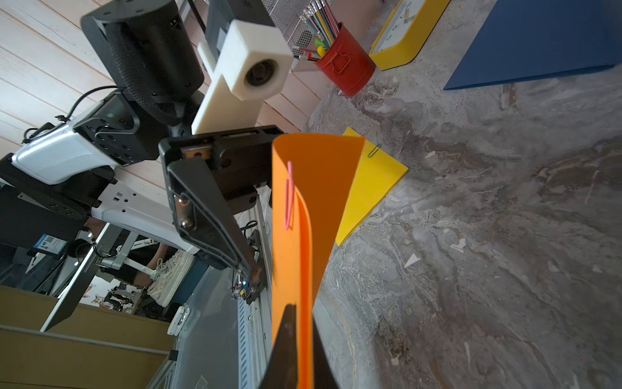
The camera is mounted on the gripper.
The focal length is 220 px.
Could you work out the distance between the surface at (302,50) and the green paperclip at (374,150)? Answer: 32.4 cm
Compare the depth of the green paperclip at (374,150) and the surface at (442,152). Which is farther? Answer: the green paperclip at (374,150)
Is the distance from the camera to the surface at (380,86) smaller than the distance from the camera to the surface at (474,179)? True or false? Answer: false
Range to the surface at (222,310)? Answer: 61.3 cm
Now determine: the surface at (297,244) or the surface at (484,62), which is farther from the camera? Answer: the surface at (484,62)
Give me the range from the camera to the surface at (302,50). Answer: 53.5 cm
